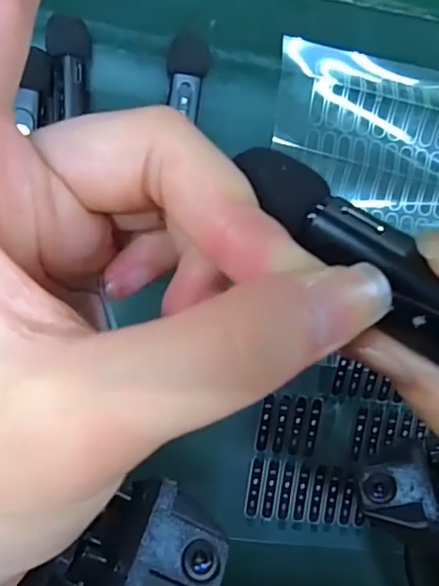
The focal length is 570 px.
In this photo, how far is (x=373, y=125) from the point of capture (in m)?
0.303

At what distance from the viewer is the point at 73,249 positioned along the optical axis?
108 mm

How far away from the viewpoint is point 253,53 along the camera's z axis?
301 mm

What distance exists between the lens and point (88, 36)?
0.280 m

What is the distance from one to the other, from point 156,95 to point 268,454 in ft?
0.654

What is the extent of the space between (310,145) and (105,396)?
24.6 cm

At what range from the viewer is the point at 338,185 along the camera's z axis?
12.04 inches

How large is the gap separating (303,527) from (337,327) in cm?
25.7

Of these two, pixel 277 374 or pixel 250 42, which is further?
pixel 250 42

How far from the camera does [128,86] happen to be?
29.4cm

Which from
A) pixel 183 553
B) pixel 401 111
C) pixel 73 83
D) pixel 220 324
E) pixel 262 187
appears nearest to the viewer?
pixel 220 324

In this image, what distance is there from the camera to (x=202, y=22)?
29.8 cm

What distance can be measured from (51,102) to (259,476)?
220mm

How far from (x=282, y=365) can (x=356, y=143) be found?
0.799 ft

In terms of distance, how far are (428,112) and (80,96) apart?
179 mm

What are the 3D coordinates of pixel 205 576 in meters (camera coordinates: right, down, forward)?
(-0.004, 0.074, 0.147)

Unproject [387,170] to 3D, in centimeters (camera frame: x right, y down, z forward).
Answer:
(9.1, -6.6, 30.9)

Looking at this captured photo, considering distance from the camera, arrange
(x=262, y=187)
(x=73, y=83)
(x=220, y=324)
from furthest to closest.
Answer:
(x=73, y=83)
(x=262, y=187)
(x=220, y=324)

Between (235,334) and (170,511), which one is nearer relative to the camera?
(235,334)

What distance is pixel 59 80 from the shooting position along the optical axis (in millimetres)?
273

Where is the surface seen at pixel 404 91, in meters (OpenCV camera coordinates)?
(0.097, -0.105, 0.300)

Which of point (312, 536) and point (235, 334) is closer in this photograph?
point (235, 334)

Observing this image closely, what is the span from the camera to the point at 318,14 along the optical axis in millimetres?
314
